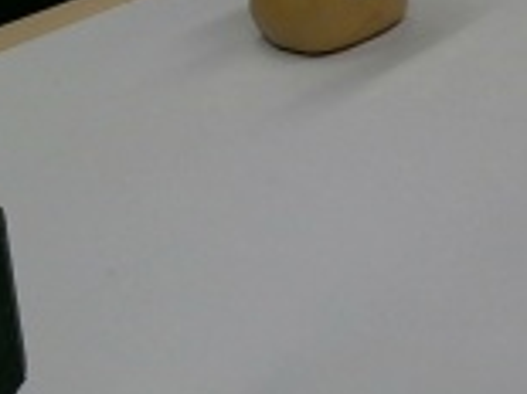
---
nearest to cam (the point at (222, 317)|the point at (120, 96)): the point at (222, 317)
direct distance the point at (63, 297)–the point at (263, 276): 2.6 in
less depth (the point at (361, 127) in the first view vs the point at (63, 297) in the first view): the point at (63, 297) in the first view
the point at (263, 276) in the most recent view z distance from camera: 9.6 in
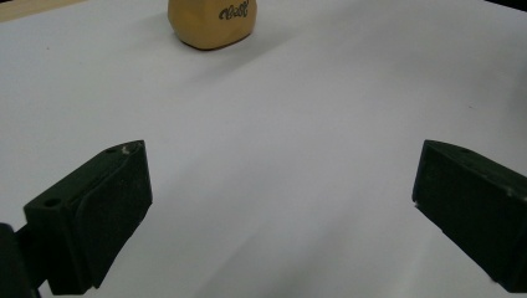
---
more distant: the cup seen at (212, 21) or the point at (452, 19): the point at (452, 19)
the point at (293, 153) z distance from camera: 7.2 in
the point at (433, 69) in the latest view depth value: 10.5 in
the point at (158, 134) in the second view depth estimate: 7.2 in
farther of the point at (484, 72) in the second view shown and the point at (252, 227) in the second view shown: the point at (484, 72) in the second view shown
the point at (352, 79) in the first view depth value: 13.9 in
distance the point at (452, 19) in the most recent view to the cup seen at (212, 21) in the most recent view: 12.5 in
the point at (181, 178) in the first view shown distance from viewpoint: 11.9 in
